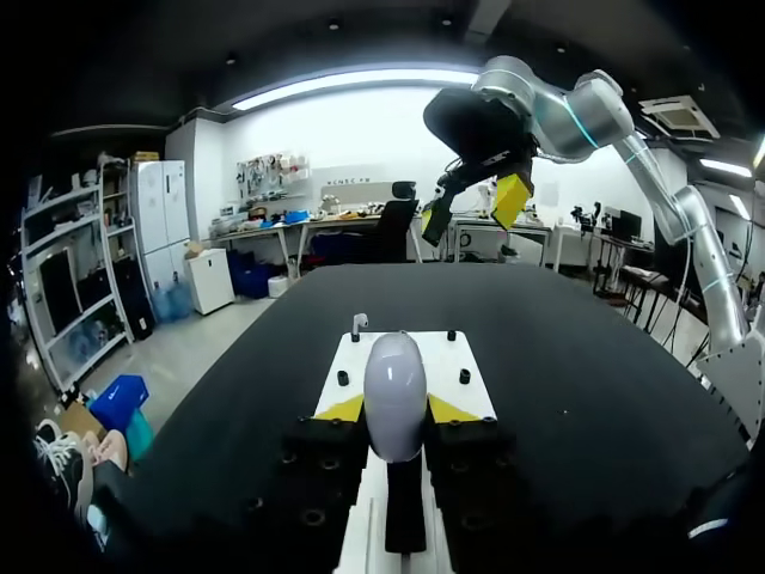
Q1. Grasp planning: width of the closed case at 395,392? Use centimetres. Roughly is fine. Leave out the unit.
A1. 2

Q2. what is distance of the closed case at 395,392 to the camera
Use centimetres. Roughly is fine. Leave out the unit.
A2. 8

